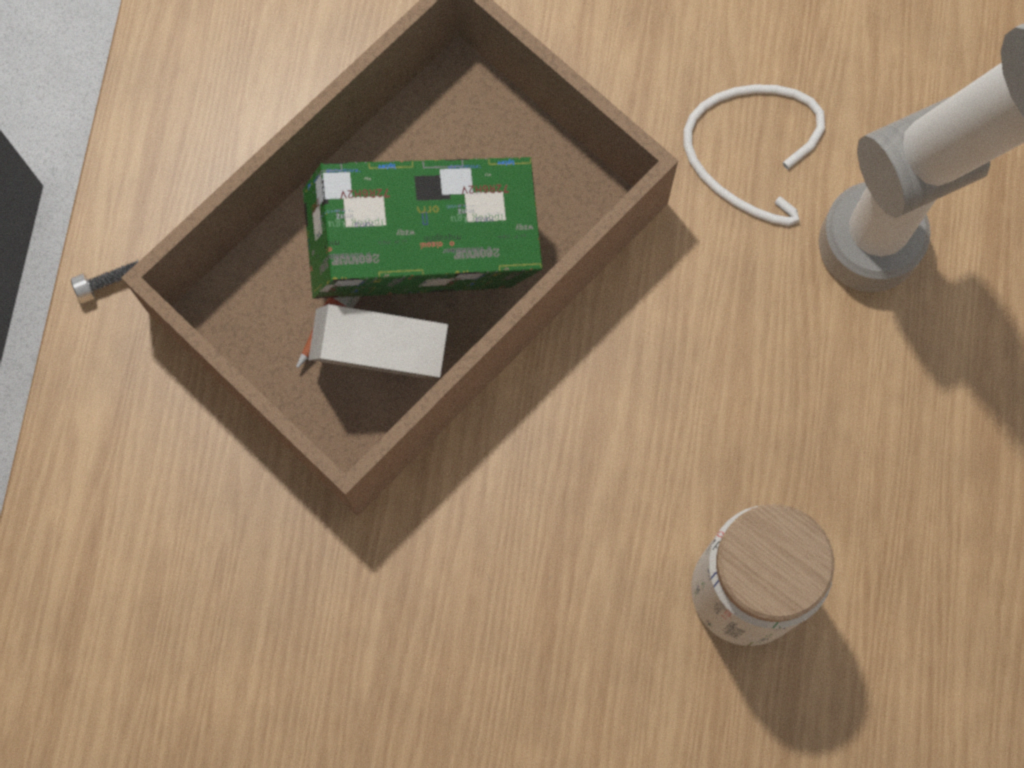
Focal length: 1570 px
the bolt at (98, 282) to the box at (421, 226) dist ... 23.8 cm
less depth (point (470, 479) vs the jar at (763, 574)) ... The jar at (763, 574)
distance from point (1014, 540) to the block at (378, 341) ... 42.9 cm
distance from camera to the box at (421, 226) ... 97.1 cm
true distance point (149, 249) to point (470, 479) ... 27.2 cm
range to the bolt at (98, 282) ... 105.3 cm
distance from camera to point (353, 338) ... 97.9 cm
